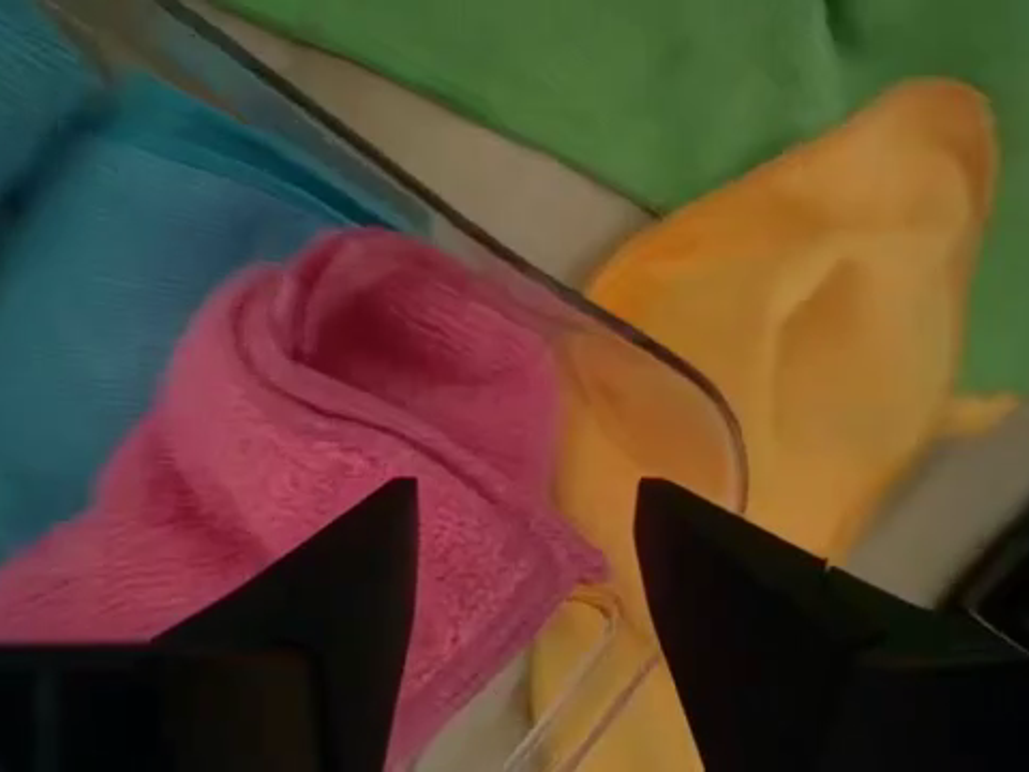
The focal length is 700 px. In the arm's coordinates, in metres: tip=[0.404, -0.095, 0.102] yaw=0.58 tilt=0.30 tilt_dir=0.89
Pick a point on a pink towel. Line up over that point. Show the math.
Pink towel: pixel (356, 376)
Spot straight below the gripper: (476, 445)
Offset right in the image ≈ -0.022 m
Offset up in the image ≈ 0.012 m
Image right, in the arm's axes = (cos(yaw), sin(yaw)) = (cos(0.58), sin(0.58)) = (0.836, 0.548)
Image up, in the arm's axes = (-sin(yaw), cos(yaw)) = (-0.548, 0.836)
Move = offset right * image right + offset up * image up = -0.022 * (0.836, 0.548) + 0.012 * (-0.548, 0.836) = (-0.025, -0.002) m
Goal = tip + move = (0.404, -0.095) + (-0.025, -0.002) = (0.379, -0.097) m
Distance to move = sqrt((-0.025)^2 + (-0.002)^2) = 0.025 m
Lined up to begin with (within 0.02 m)? 0.025 >= 0.02, so no
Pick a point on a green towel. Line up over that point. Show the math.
Green towel: pixel (663, 88)
Spot straight below the gripper: (476, 445)
Offset right in the image ≈ 0.069 m
Offset up in the image ≈ 0.078 m
Image right, in the arm's axes = (cos(yaw), sin(yaw)) = (cos(0.58), sin(0.58)) = (0.836, 0.548)
Image up, in the arm's axes = (-sin(yaw), cos(yaw)) = (-0.548, 0.836)
Move = offset right * image right + offset up * image up = 0.069 * (0.836, 0.548) + 0.078 * (-0.548, 0.836) = (0.015, 0.103) m
Goal = tip + move = (0.404, -0.095) + (0.015, 0.103) = (0.419, 0.008) m
Distance to move = sqrt(0.015^2 + 0.103^2) = 0.104 m
Lined up to begin with (within 0.02 m)? 0.104 >= 0.02, so no
